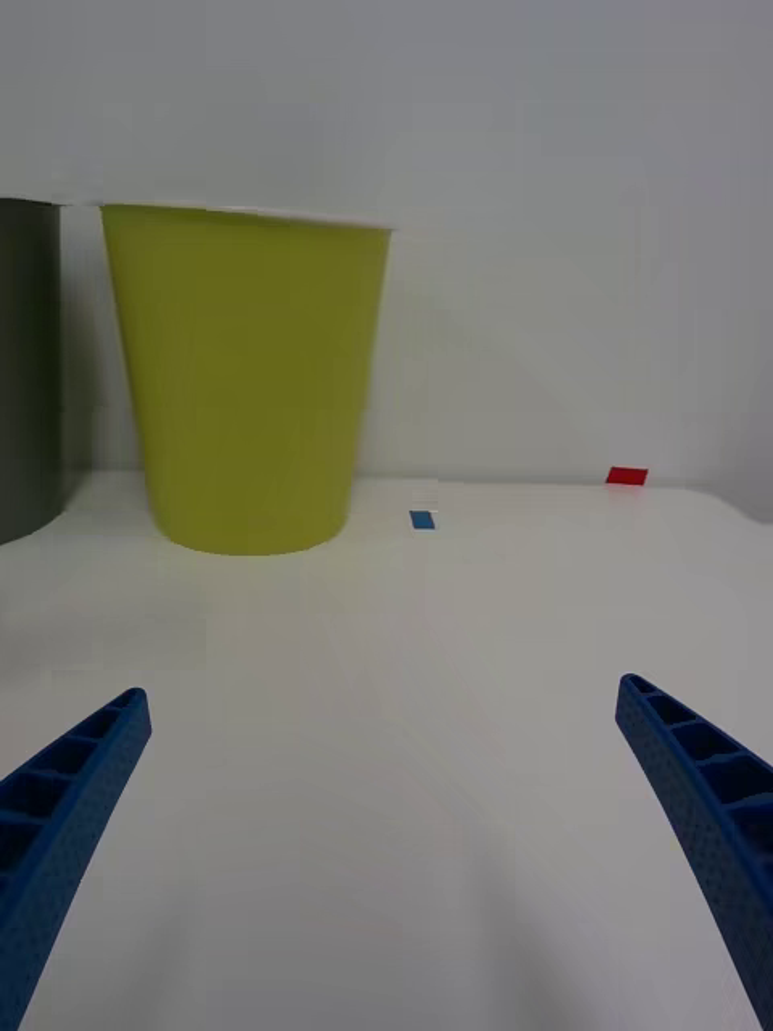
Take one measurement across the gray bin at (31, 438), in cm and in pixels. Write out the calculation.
Actual size ≈ 22.5 cm
Edges: (31, 202), (31, 530)
Size in pixels = 530 - 202 = 328 px
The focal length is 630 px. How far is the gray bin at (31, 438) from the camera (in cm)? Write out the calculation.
Depth = focal length * actual size / size in pixels = 630 * 22.5 / 328 = 43.2 cm
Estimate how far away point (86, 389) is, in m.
0.565
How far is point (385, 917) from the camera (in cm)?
22.2
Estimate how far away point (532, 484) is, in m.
0.658
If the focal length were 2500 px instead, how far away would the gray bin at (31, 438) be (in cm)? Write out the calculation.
Depth = focal length * actual size / size in pixels = 2500 * 22.5 / 328 = 171.5 cm
